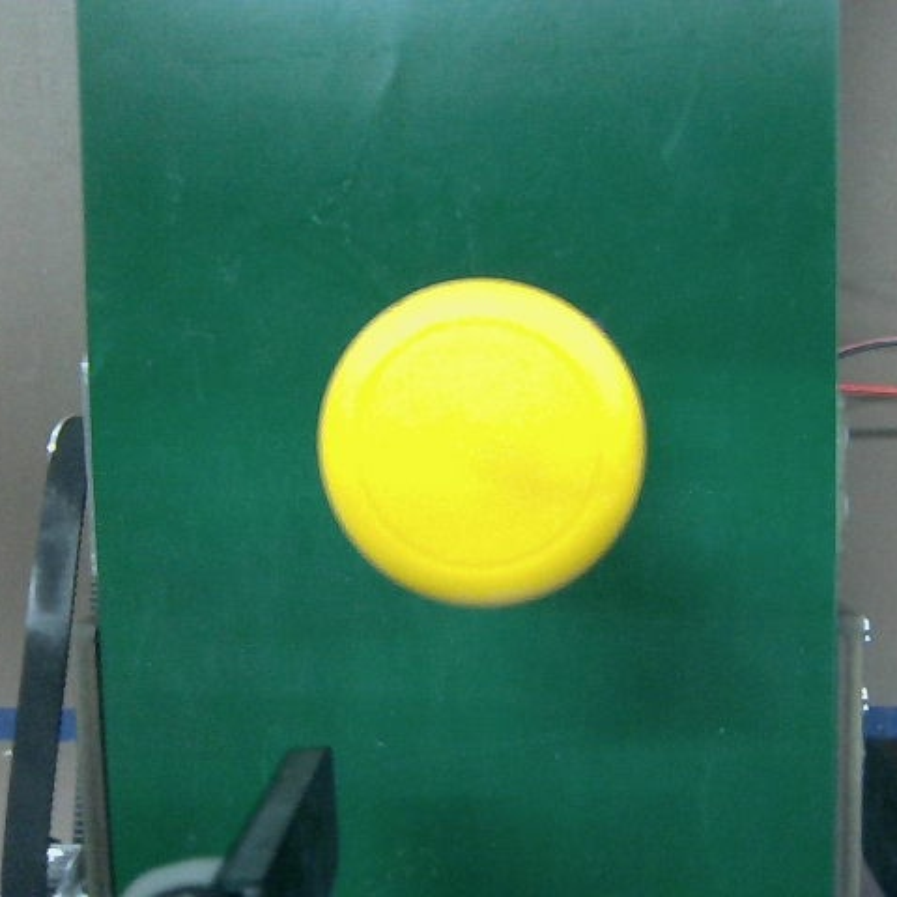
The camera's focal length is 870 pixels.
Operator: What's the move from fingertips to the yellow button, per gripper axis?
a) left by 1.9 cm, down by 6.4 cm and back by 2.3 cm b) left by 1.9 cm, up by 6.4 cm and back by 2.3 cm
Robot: b) left by 1.9 cm, up by 6.4 cm and back by 2.3 cm
